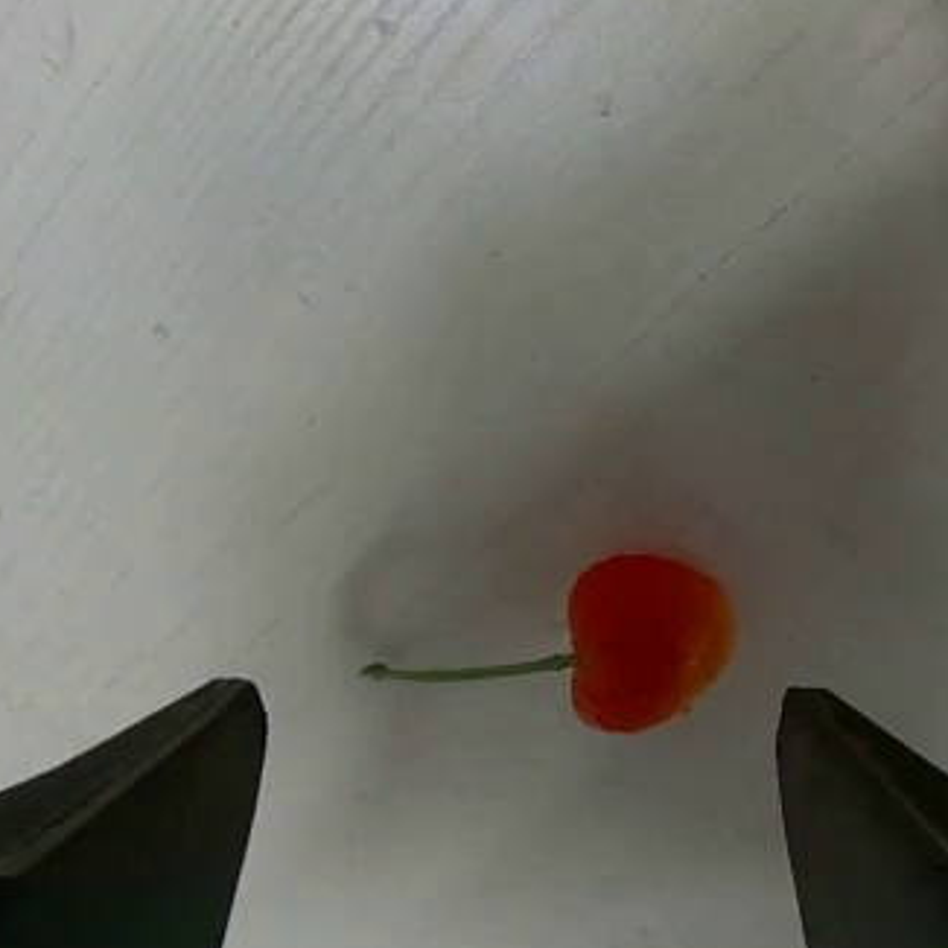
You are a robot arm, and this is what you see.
Prompt: Could you work out how far sideways the hand must move to line up with the thin stem? Answer in centimetres.
Response: right by 0.5 centimeters

Prompt: Give the depth of the thin stem relative to the camera. Answer in centimetres.
Response: approximately 17.1 centimeters

